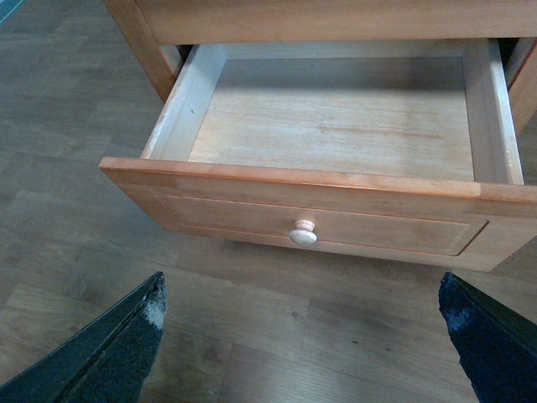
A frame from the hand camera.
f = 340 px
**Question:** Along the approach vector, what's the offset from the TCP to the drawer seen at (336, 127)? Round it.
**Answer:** 0.32 meters or so.

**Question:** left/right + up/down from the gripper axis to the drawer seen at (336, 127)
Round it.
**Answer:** Move the gripper 0.07 meters right and 0.05 meters down.

